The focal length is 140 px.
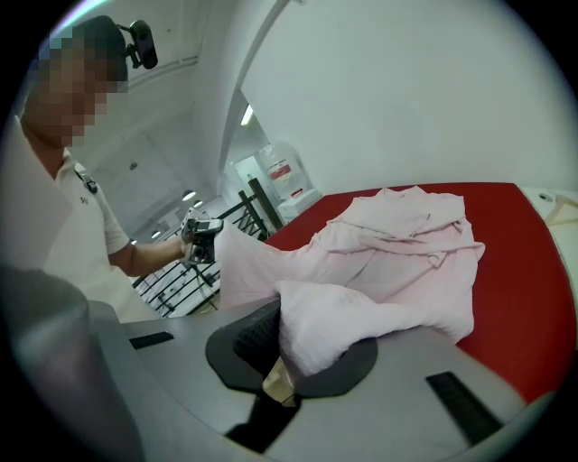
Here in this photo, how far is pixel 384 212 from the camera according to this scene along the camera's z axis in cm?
47.6

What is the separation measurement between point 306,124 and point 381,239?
2.936ft

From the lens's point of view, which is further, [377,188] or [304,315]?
[377,188]

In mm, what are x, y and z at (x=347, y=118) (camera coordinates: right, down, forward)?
(287, -609, 603)

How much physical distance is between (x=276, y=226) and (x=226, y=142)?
6.045 ft

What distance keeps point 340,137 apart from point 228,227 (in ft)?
2.650

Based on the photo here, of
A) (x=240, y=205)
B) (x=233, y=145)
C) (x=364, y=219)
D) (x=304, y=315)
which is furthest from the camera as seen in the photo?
(x=233, y=145)

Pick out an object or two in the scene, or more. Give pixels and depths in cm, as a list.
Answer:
- garment [406,243]: 30.4 cm

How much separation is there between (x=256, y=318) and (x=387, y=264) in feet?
1.121

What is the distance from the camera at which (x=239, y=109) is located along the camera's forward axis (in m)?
1.363

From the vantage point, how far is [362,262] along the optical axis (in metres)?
0.347

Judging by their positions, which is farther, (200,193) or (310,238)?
(200,193)

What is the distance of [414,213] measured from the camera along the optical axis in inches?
13.94

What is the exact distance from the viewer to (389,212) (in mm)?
455

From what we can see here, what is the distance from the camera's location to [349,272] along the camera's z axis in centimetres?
33.9

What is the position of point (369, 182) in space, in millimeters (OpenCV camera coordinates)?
(455, -282, 747)

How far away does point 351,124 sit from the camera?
61.0cm

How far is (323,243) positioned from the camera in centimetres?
49.7
